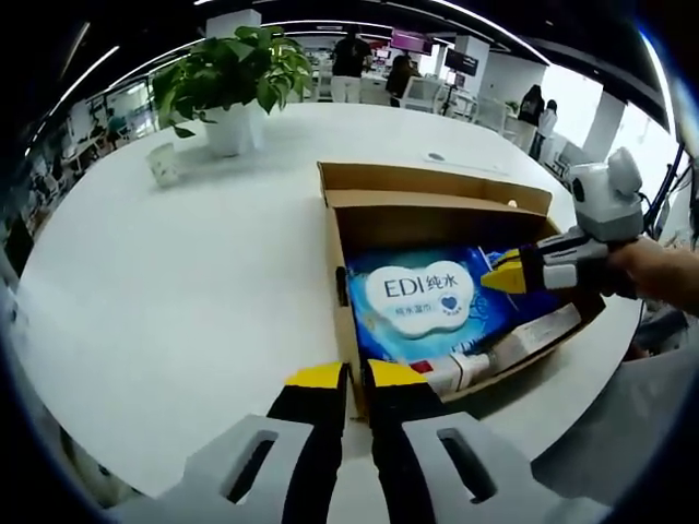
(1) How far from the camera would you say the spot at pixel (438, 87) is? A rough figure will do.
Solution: 208 centimeters
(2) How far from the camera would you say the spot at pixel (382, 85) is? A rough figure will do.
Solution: 231 centimeters
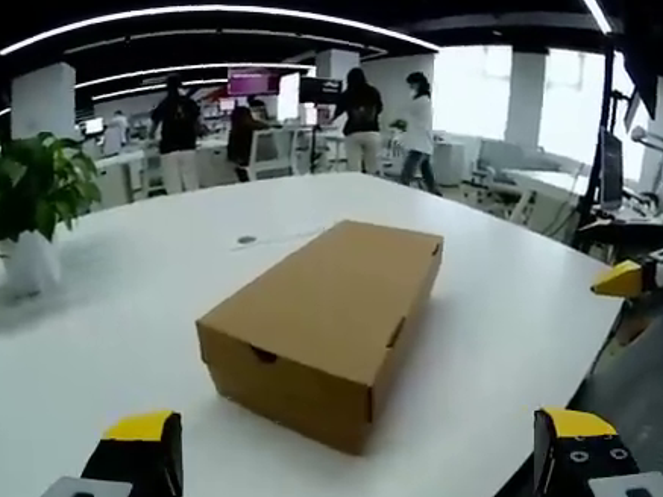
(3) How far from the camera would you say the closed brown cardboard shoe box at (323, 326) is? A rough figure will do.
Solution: 24 centimeters
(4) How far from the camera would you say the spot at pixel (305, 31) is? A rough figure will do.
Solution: 507 centimeters
